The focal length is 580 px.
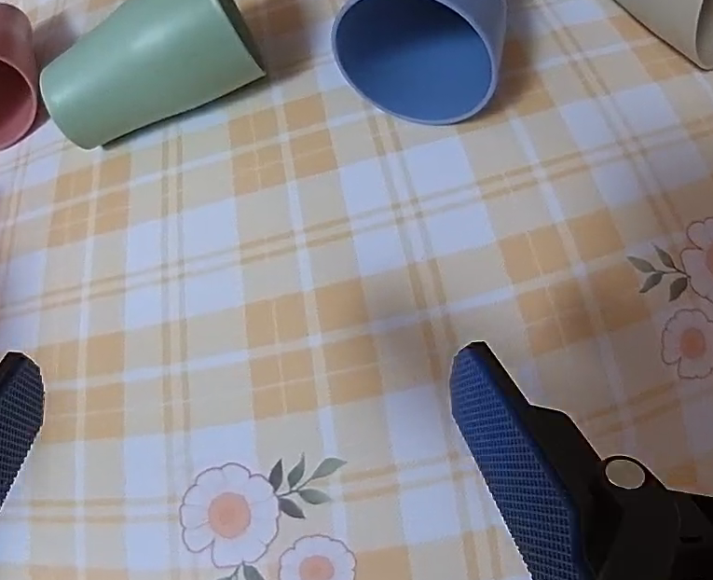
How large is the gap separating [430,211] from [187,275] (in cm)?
10.7

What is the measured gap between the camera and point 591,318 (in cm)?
20.3

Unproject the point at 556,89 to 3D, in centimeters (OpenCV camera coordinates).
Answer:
(9.7, -8.9, 24.8)

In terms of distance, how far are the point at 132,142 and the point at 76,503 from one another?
18.8 centimetres

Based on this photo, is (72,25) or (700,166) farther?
(72,25)

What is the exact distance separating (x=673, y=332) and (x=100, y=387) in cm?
23.2

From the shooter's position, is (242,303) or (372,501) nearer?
(372,501)

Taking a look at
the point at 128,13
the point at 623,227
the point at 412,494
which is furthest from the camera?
the point at 128,13

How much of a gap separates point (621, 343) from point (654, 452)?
0.042 m

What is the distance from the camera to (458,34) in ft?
0.817

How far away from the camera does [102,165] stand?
0.925ft

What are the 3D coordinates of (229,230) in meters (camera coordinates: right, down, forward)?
(-0.056, -0.026, 0.249)

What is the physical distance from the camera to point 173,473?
20.7cm

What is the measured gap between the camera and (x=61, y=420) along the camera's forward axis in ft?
0.734

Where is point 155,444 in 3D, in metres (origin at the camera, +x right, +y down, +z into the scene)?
(-0.077, 0.063, 0.213)

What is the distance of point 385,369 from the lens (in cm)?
21.1

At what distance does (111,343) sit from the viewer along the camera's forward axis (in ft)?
0.772

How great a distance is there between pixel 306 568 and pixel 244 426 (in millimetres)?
59

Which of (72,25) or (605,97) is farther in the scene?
(72,25)

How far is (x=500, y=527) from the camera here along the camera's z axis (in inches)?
7.09

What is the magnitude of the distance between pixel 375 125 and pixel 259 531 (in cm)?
18.0

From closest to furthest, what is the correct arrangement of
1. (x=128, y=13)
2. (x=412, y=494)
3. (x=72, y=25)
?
(x=412, y=494) < (x=128, y=13) < (x=72, y=25)

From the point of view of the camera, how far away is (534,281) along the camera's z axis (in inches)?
8.42
